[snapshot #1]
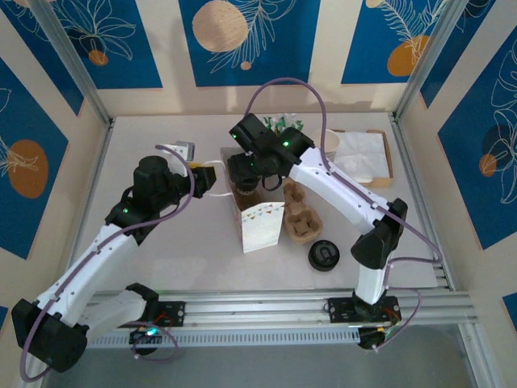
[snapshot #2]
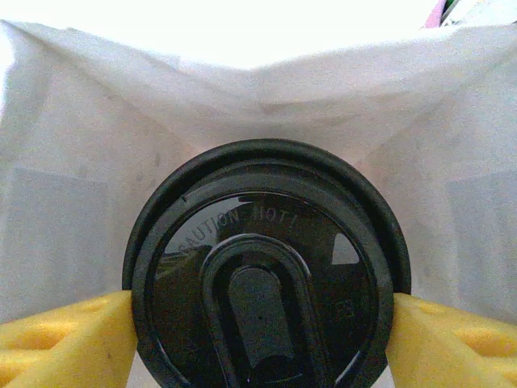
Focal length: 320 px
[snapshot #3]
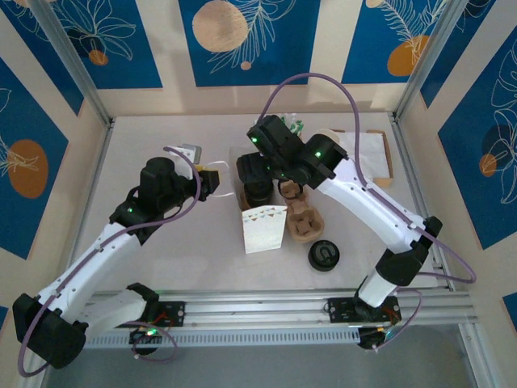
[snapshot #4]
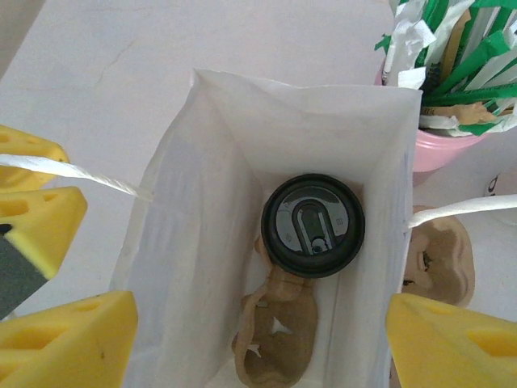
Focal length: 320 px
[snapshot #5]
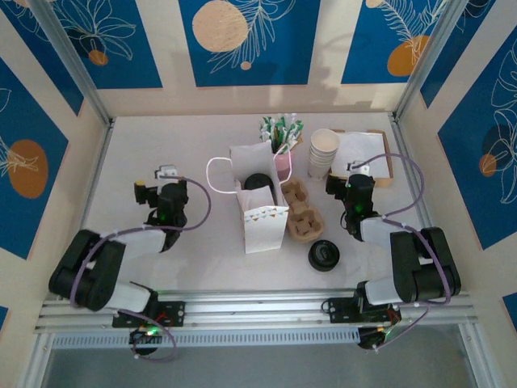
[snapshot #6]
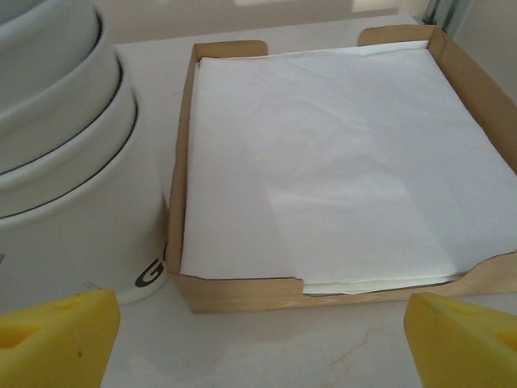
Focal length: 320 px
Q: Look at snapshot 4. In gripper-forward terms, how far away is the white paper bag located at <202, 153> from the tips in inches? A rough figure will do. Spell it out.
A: five inches
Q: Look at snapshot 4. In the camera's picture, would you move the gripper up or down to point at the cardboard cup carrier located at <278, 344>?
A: down
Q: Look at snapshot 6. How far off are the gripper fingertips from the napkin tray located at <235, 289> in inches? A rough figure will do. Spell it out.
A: two inches
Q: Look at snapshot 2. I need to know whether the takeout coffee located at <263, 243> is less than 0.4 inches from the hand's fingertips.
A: no
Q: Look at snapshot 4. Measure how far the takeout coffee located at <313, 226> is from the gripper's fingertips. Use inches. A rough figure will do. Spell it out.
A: seven inches
